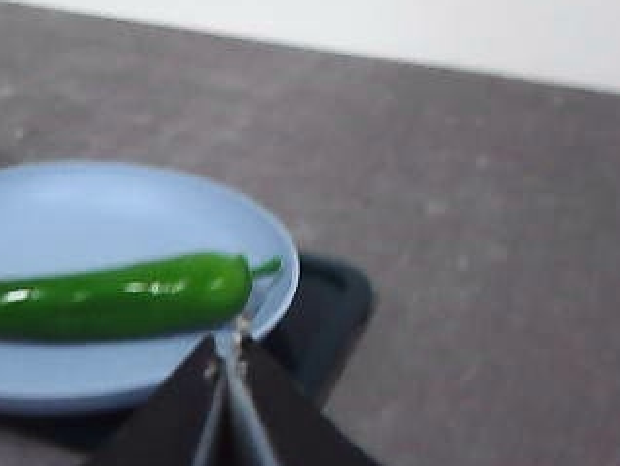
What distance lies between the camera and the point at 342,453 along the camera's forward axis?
0.096 metres

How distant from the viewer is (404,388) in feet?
1.222

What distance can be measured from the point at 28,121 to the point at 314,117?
20.2 cm

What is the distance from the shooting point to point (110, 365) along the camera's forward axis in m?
0.356

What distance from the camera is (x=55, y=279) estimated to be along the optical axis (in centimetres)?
35.8

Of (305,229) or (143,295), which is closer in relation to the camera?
(143,295)

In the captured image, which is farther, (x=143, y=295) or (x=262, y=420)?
(x=143, y=295)

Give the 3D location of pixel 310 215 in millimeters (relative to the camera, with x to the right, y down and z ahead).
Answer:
(1, -10, 500)

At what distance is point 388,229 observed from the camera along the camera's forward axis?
1.618 feet

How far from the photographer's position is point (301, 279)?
0.436 metres

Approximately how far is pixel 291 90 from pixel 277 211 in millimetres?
203

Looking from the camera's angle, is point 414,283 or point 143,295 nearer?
point 143,295

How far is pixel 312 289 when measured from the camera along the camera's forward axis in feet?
1.408

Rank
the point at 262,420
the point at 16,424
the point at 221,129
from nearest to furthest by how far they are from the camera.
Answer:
the point at 262,420, the point at 16,424, the point at 221,129

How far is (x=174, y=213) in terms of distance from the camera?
458mm

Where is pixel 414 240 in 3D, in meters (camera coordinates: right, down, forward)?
(0.056, 0.004, 0.484)

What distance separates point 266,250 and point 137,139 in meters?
0.201

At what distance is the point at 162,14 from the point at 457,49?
0.893 feet

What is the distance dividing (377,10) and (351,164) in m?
0.238

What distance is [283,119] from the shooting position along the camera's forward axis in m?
0.628

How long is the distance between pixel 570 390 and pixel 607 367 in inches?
1.07

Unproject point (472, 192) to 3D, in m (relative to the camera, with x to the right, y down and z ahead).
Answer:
(0.098, -0.025, 0.546)

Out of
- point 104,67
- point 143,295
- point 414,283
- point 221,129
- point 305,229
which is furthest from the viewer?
point 104,67
